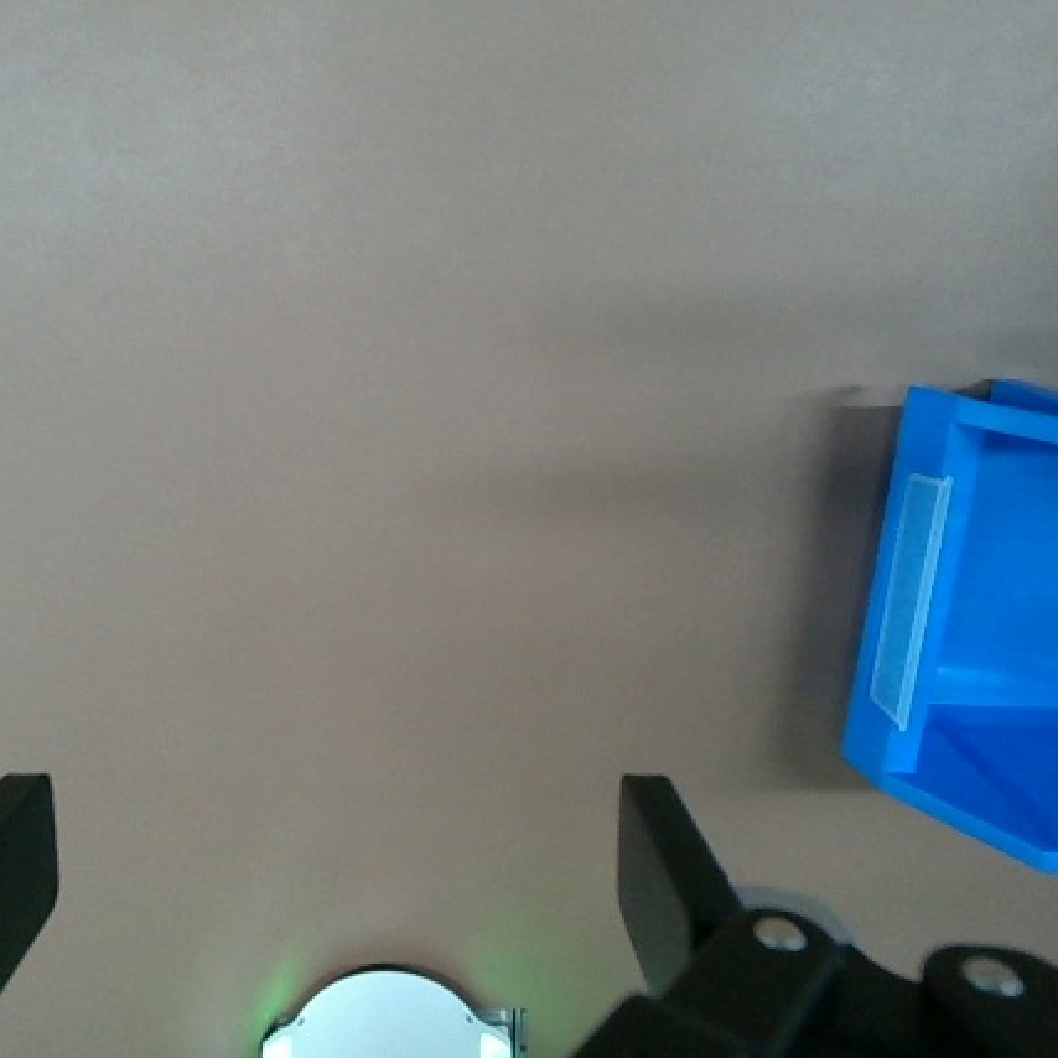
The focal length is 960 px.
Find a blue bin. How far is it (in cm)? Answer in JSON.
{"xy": [1017, 707], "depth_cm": 64.3}
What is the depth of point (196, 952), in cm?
71.4
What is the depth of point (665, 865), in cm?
12.3
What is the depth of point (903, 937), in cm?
69.3
